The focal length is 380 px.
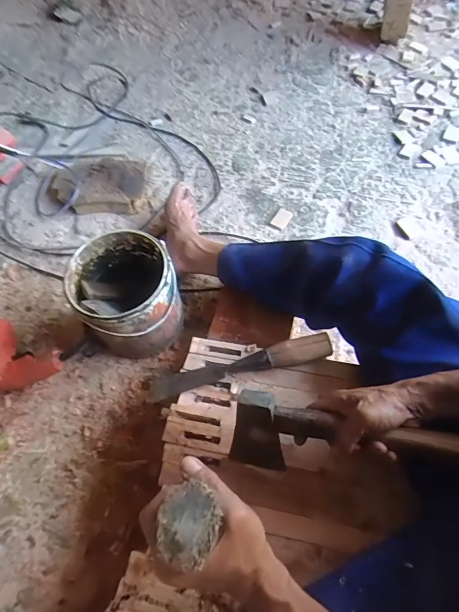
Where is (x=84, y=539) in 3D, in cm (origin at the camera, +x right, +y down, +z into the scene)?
(-23.5, 37.9, 63.3)

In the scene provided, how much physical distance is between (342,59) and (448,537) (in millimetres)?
1332

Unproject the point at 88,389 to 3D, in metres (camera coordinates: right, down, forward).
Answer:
(-0.275, 0.161, 0.751)

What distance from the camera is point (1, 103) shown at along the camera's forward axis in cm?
119.5

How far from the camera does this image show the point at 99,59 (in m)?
1.277

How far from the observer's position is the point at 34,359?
0.722 meters

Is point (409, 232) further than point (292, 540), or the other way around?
point (409, 232)

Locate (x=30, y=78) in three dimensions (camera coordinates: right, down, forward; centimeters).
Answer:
(-66.3, -75.8, 126.8)

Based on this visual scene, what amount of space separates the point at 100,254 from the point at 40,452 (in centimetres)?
37.4

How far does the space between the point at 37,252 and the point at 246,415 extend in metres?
0.694

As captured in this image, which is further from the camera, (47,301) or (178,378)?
(47,301)

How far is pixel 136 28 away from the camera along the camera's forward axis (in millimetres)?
1332

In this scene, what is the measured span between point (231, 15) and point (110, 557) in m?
1.636

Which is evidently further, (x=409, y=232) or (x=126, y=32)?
(x=126, y=32)

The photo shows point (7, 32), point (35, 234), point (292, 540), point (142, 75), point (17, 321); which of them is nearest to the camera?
point (292, 540)

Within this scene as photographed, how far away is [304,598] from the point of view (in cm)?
32.8

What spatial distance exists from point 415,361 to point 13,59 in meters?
1.575

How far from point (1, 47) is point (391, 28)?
4.348ft

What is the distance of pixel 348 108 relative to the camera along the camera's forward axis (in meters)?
1.119

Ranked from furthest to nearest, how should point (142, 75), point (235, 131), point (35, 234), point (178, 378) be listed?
point (142, 75) > point (235, 131) > point (35, 234) > point (178, 378)

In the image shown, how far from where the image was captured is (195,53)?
1289mm

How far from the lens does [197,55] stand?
4.208ft

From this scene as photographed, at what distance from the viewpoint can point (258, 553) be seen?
31.9 centimetres
